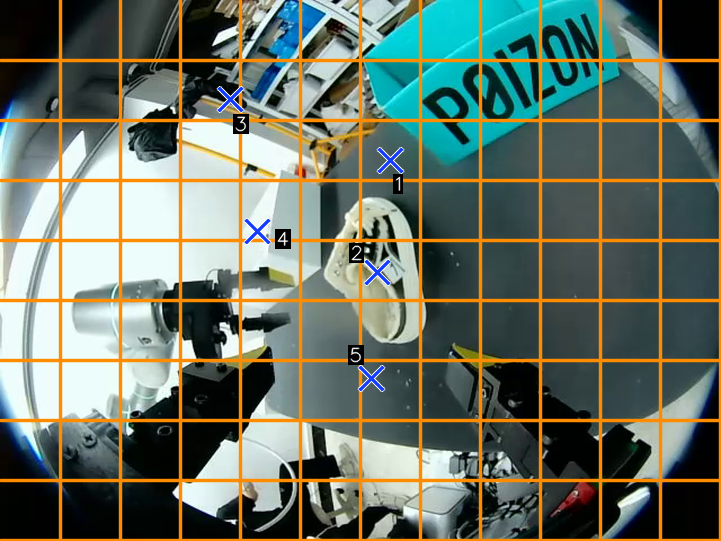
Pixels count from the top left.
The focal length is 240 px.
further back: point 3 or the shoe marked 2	Point 3
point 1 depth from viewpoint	46.5 cm
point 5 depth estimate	36.7 cm
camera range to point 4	84.9 cm
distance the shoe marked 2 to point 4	70.8 cm
